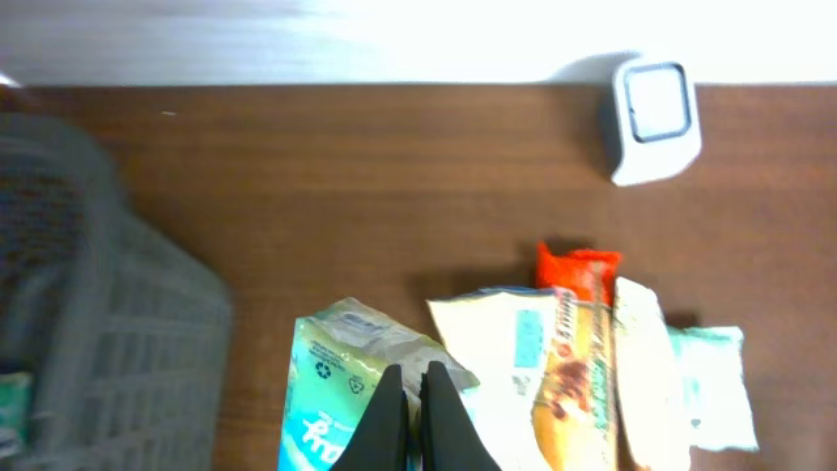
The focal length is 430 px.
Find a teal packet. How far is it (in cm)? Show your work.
Position in the image: (708, 346)
Opposite edges: (684, 392), (745, 385)
Span in pixels = √((745 − 684)² + (392 − 385)²) = 61 px
Actual span ≈ 6.3 cm
Distance from the camera = focal length × actual span / span in pixels = 430 × 6.3 / 61 = 44.4 cm
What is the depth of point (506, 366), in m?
0.437
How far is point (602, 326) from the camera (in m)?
0.451
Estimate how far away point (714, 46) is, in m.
0.506
